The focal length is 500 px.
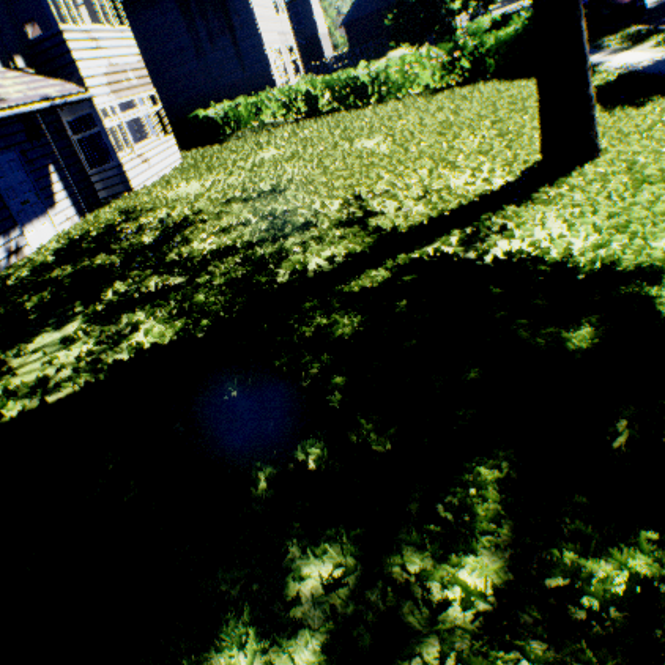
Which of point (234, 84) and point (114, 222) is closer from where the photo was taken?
point (114, 222)

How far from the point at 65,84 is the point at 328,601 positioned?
1358 cm

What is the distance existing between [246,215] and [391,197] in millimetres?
2630

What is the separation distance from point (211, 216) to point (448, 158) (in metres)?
4.86

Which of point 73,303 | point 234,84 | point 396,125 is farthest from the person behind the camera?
point 234,84

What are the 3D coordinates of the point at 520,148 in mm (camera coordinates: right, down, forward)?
(3531, -3560, 10043)

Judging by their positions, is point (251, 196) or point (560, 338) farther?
point (251, 196)

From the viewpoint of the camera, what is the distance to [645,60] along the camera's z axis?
15249 mm

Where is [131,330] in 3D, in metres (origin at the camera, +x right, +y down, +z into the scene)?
(-2.36, -0.03, 5.63)

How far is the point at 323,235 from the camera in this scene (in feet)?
23.7

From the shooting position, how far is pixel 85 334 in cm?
587

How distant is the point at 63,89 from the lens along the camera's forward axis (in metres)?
11.3

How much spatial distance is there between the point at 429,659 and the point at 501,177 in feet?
25.4

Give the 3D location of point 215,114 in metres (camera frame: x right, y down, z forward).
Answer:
(-5.12, -9.46, 20.71)

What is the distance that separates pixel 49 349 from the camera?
5761 mm

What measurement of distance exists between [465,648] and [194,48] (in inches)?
1045

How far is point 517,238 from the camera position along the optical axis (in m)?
6.23

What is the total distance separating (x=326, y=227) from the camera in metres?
7.62

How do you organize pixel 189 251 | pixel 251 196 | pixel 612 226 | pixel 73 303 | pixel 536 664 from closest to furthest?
pixel 536 664
pixel 612 226
pixel 73 303
pixel 189 251
pixel 251 196

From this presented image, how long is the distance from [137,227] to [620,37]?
19.7 m

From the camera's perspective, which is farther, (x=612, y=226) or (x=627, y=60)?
(x=627, y=60)

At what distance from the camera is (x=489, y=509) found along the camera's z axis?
2986 mm

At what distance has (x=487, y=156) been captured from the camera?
32.2 ft
